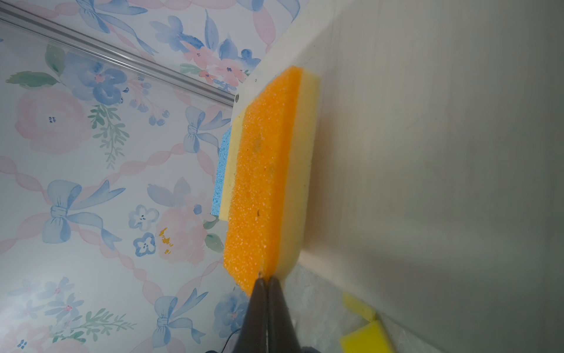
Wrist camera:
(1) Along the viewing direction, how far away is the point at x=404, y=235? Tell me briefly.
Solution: 2.9 inches or so.
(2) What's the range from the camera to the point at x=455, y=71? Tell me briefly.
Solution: Somewhere near 2.7 inches.
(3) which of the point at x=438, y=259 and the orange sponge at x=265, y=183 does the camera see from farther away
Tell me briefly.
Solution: Farther: the orange sponge at x=265, y=183
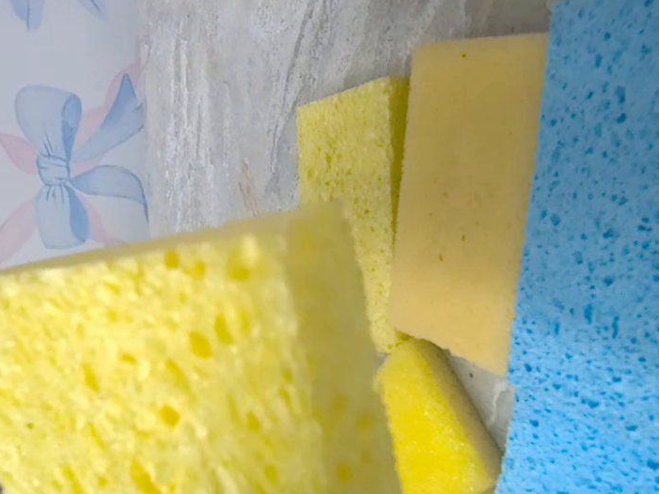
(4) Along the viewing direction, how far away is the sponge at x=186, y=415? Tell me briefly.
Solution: 3.0 inches or so.
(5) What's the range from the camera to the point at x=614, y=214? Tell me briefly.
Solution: Somewhere near 7.7 inches.
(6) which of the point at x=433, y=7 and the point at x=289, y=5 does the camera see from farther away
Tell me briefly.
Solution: Farther: the point at x=289, y=5
